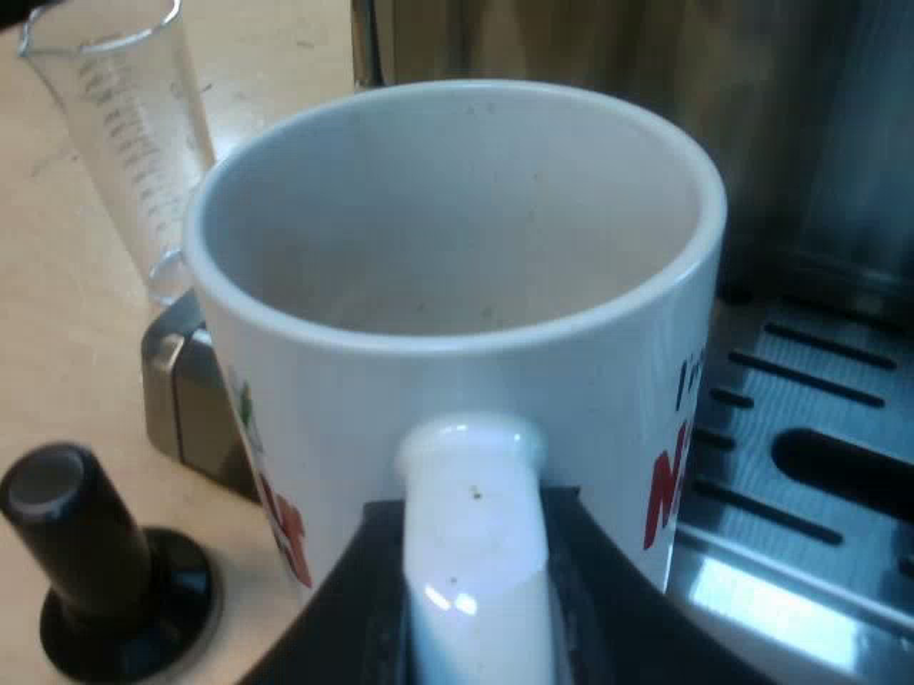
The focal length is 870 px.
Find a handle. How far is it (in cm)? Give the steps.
Location: (474, 528)
Endpoints: (404, 554), (546, 547)
Size in the image = sqrt((546 - 404)^2 + (554 - 547)^2) = 142 px
Actual size: about 1.5 cm
Distance = focal length * actual size / size in the image = 870 * 1.5 / 142 = 9.2 cm
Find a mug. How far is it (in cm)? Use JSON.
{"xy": [454, 277], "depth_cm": 18.3}
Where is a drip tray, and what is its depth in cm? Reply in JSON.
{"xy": [794, 552], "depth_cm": 20.5}
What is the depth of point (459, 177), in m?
0.170
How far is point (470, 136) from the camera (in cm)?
16.5
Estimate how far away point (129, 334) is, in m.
0.353
